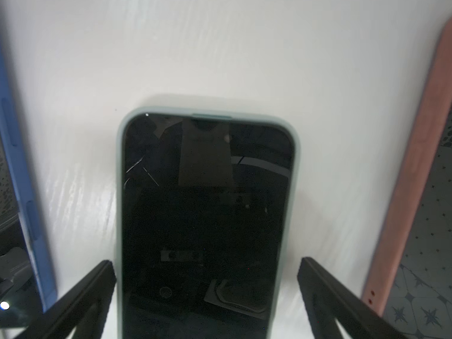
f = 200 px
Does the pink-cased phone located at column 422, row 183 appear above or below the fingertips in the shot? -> The pink-cased phone located at column 422, row 183 appears above the fingertips in the shot.
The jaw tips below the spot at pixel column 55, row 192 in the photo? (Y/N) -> Y.
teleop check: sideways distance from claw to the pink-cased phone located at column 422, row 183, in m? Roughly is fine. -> 0.09 metres right, more or less.
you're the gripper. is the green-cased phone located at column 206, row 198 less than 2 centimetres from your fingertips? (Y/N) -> N
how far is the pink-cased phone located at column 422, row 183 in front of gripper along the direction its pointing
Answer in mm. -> Approx. 10 millimetres.
